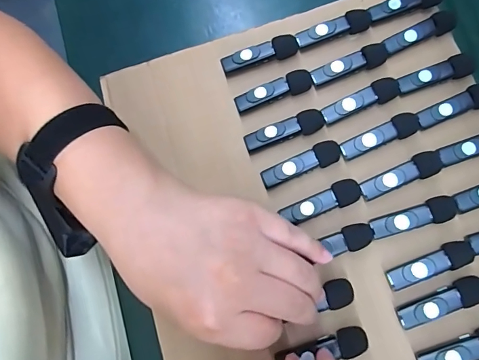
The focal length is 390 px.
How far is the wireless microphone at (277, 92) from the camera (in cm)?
31.9
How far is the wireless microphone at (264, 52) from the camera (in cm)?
32.8
